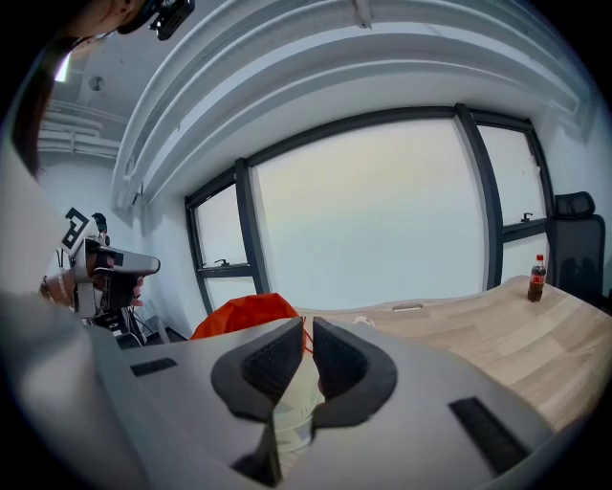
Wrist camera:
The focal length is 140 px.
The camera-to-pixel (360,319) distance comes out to 0.310 m.
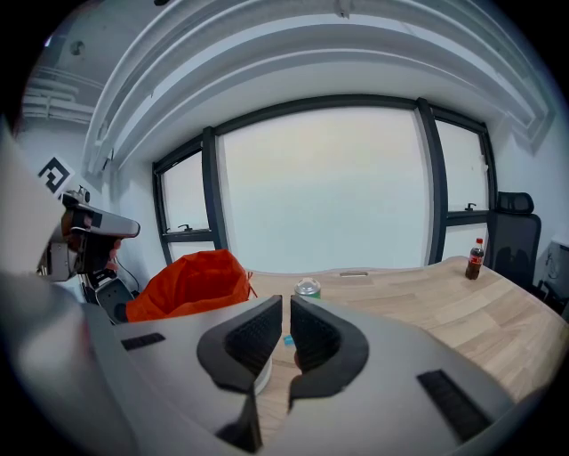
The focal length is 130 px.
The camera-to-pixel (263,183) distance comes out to 0.931 m.
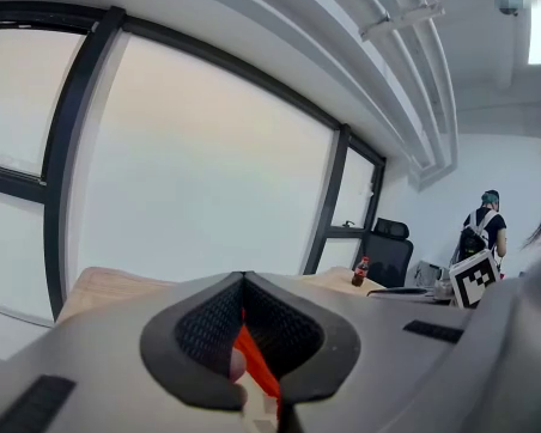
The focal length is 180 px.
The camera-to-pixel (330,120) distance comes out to 1.248 m.
